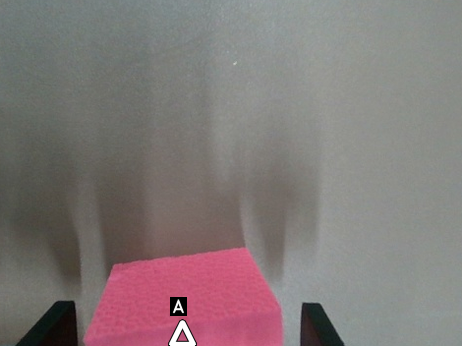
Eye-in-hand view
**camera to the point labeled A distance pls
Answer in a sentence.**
The point labeled A sits about 4.4 inches away.

